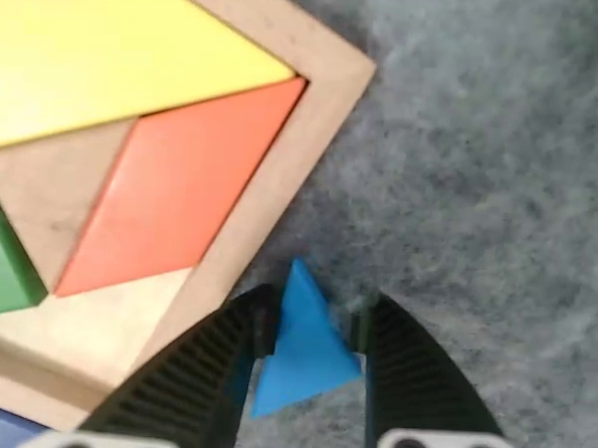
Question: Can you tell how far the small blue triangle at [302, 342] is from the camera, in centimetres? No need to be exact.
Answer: 13 centimetres.

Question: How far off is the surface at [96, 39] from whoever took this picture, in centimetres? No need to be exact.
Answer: 9 centimetres.

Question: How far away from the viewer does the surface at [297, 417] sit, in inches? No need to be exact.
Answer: 6 inches.

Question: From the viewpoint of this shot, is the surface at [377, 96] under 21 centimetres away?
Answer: Yes.

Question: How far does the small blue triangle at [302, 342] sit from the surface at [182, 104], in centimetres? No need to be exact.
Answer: 7 centimetres.

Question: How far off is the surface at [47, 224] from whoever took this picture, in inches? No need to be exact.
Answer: 4 inches.

